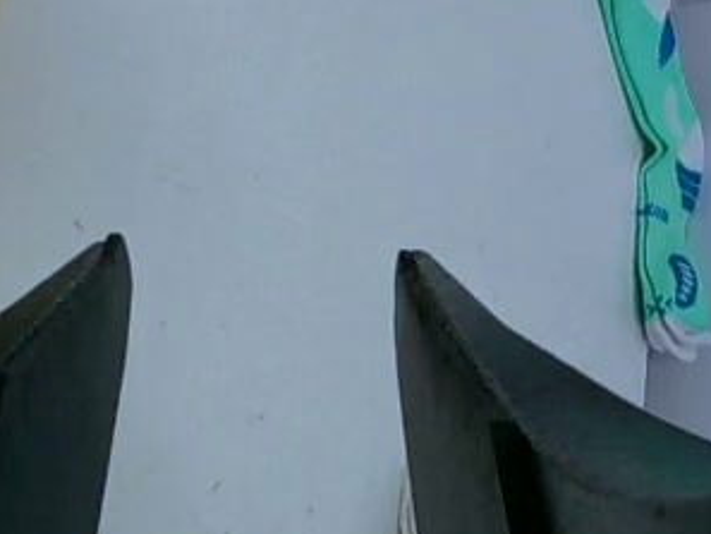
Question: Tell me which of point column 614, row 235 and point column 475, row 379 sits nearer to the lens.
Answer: point column 475, row 379

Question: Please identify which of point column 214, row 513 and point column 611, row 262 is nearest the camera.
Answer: point column 214, row 513

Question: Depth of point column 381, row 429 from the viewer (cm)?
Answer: 56.0

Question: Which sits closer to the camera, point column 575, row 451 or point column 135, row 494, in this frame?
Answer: point column 575, row 451

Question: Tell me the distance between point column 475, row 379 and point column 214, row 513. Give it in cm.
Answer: 39.0

